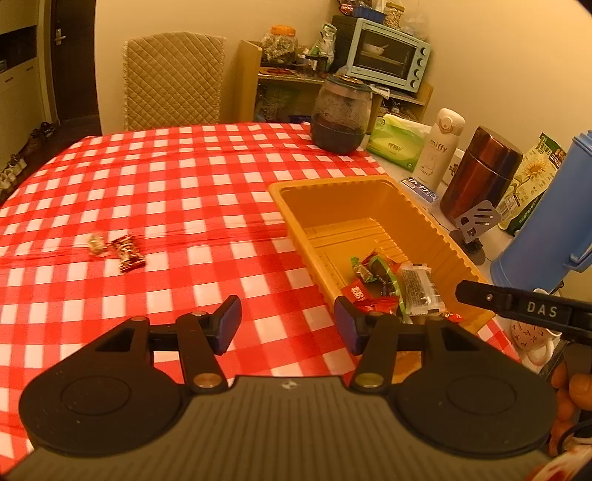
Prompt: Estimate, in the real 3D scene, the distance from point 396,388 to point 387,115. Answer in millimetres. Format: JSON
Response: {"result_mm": 681}

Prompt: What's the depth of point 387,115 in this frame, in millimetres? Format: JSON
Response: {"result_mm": 610}

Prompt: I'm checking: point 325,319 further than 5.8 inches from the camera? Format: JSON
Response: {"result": true}

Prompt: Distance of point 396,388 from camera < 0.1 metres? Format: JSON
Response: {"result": true}

